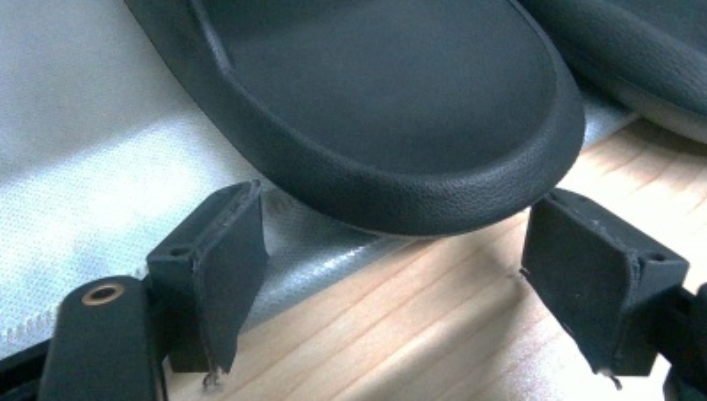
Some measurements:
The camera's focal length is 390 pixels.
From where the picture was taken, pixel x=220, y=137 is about 13.1 cm away.
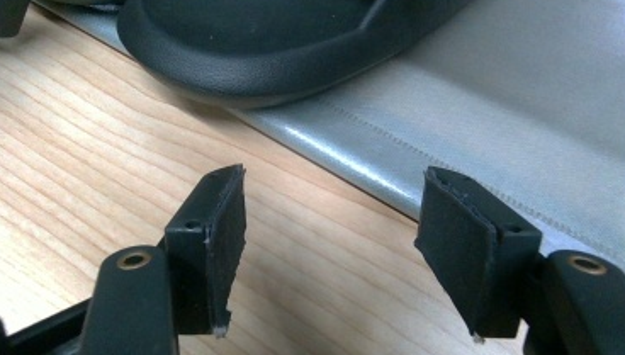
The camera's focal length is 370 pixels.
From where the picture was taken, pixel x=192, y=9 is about 13.7 cm away.
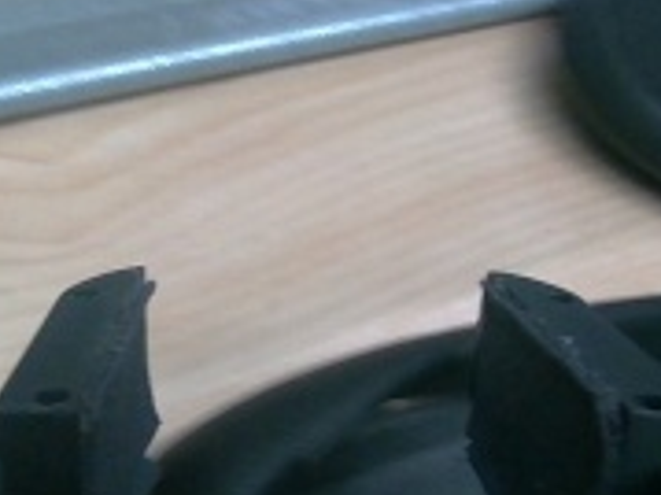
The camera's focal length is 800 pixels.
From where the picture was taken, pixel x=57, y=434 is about 7.1 cm away.
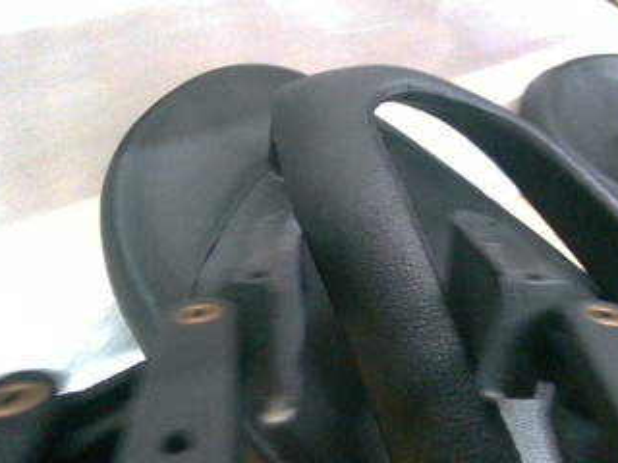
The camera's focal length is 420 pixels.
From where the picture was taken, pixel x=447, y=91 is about 16.9 cm away.
